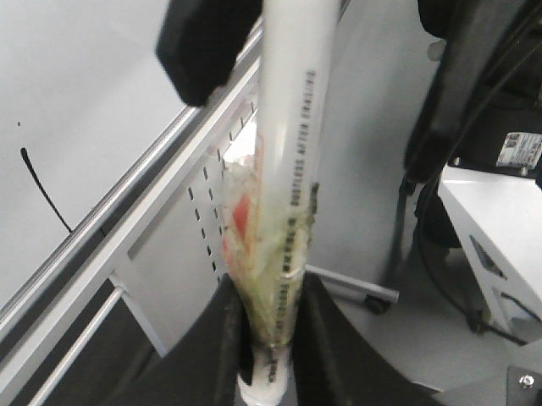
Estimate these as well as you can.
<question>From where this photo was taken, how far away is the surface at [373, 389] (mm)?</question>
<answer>65</answer>
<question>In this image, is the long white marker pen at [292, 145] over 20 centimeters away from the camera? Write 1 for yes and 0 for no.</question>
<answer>0</answer>
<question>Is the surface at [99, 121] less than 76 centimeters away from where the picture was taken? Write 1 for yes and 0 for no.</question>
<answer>1</answer>
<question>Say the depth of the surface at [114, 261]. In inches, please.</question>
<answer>16.5</answer>
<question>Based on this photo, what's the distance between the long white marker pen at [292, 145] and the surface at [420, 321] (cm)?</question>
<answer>119.2</answer>
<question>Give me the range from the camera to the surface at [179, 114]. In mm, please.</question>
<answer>478</answer>
